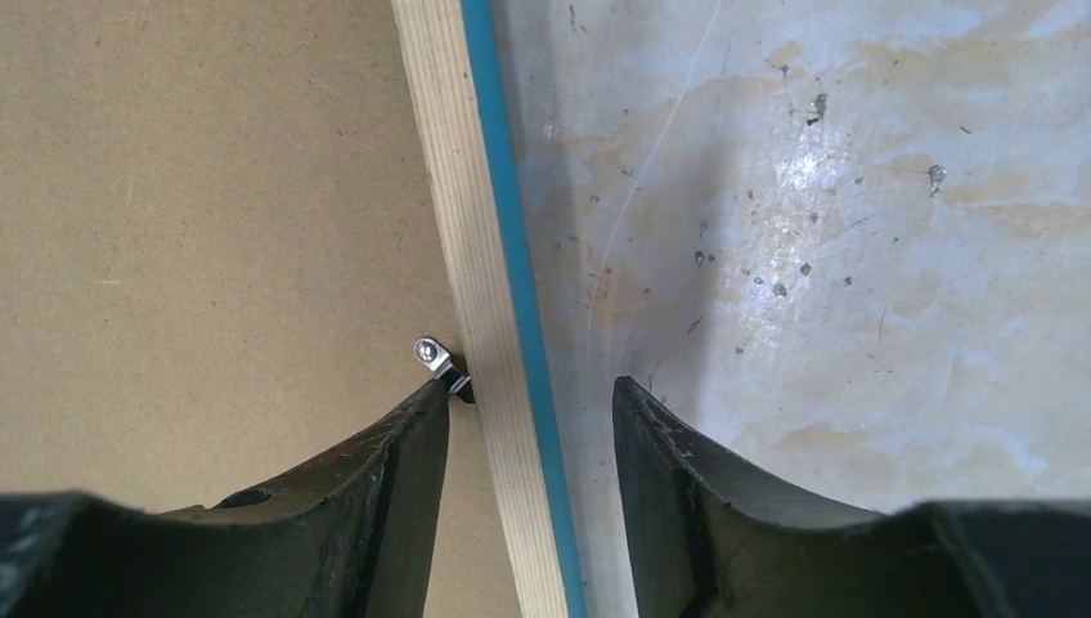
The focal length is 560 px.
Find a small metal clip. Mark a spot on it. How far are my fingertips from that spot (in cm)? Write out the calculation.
Where the fingertips would meet: pixel (531, 389), depth ≈ 14.9 cm
Small metal clip: pixel (434, 354), depth ≈ 16.0 cm
Ahead = object depth - fingertip depth = 16.0 - 14.9 = 1.1 cm
Right of the fingertips ≈ -2.8 cm
Down from the fingertips ≈ -0.8 cm
Total distance = sqrt(ahead^2 + right^2 + down^2) = sqrt(1.1^2 + (-2.8)^2 + (-0.8)^2) = 3.1 cm
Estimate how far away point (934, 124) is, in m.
0.116
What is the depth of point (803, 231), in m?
0.129
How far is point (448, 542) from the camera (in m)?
0.185
